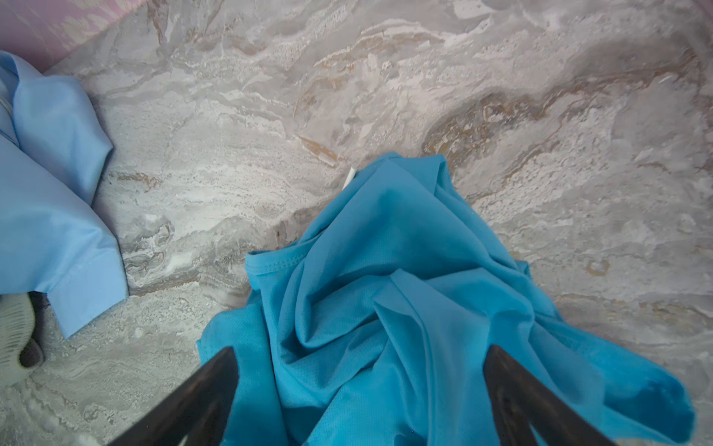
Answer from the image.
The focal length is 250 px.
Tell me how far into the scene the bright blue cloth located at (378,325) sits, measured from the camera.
~0.157 metres
